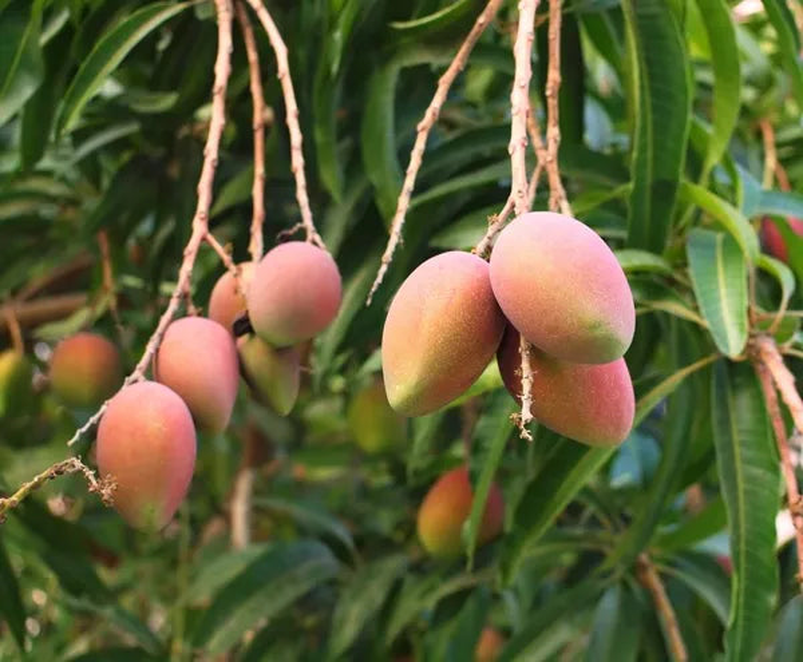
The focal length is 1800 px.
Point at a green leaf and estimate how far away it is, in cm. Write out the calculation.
Position in the image: (487, 463)
Endpoints: (469, 567), (502, 391)
Size in the image = sqrt((502 - 469)**2 + (567 - 391)**2) = 179 px
True size ~ 15.5 cm
Distance = focal length * true size / size in the image = 1800 * 15.5 / 179 = 155.9 cm
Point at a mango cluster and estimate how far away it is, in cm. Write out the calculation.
Position in the image: (214, 376)
Endpoints: (115, 507), (321, 250)
Size in the image = sqrt((321 - 115)**2 + (507 - 250)**2) = 329 px
True size ~ 23.5 cm
Distance = focal length * true size / size in the image = 1800 * 23.5 / 329 = 128.6 cm
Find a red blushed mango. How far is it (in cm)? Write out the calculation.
Position in the image: (439, 333)
Endpoints: (407, 415), (470, 253)
Size in the image = sqrt((470 - 407)**2 + (415 - 253)**2) = 174 px
True size ~ 10.8 cm
Distance = focal length * true size / size in the image = 1800 * 10.8 / 174 = 111.7 cm
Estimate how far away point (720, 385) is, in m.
1.520
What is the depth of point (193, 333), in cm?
129.0
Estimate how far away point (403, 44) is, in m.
1.624
